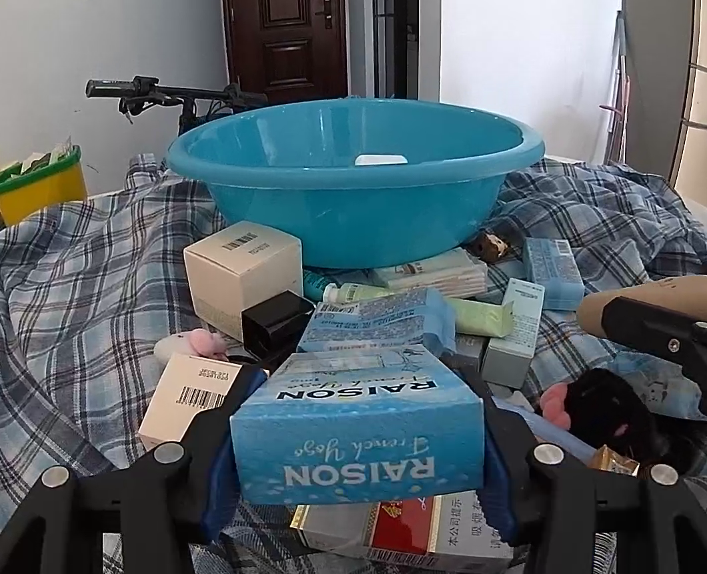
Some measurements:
The depth of pixel (101, 481) is 7.0 centimeters.
How much farther pixel (495, 97) is than pixel (631, 278) from the camera: 127.2 centimeters.
The depth of pixel (422, 181) is 22.8 centimeters.
In camera coordinates, pixel (675, 127) has a depth of 122.9 centimeters.
Pixel (27, 355) lies at roughly 23.6 centimeters from the camera.
The camera sees pixel (283, 497) at a depth of 8.3 centimeters.
